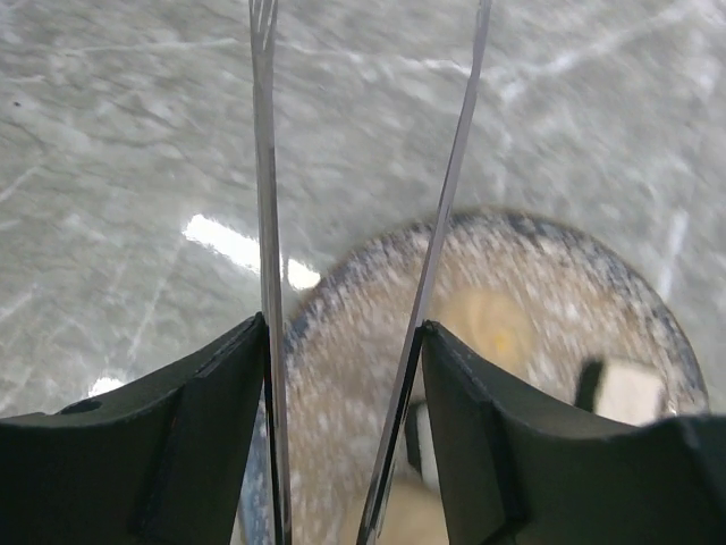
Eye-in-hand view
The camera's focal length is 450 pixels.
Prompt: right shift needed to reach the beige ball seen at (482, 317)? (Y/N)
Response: Y

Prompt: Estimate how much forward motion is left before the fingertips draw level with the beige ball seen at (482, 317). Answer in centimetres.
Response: 4.6cm more.

